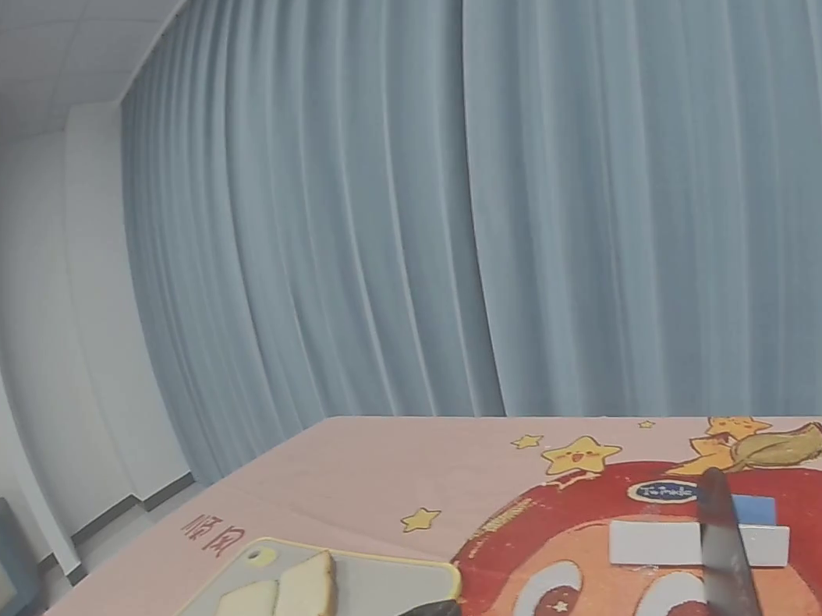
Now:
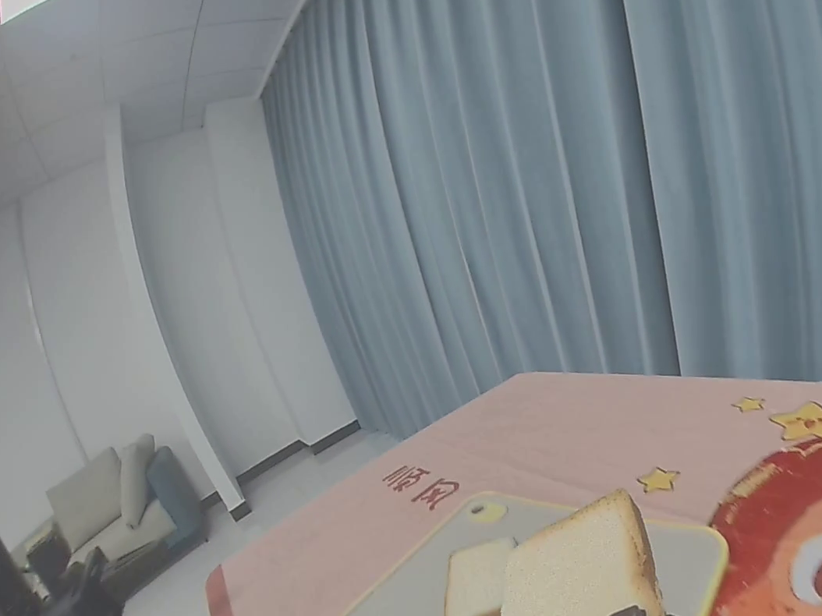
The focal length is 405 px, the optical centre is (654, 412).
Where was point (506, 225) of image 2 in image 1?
[336, 262]
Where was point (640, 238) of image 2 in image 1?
[463, 280]
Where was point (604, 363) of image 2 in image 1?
[433, 405]
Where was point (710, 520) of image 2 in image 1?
[454, 557]
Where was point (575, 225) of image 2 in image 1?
[402, 265]
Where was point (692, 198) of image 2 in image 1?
[513, 240]
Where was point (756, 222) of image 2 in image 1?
[573, 265]
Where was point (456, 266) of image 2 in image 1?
[286, 303]
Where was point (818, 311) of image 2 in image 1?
[635, 349]
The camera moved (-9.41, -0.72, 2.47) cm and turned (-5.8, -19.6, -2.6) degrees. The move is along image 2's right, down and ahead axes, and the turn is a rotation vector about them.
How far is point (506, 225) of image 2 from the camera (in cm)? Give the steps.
Match in image 1: (336, 262)
Lens distortion: too large to triangulate
Depth by eye ≈ 126.8 cm
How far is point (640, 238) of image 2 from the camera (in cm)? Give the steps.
Match in image 1: (463, 280)
Lens distortion: too large to triangulate
Depth by eye ≈ 101.0 cm
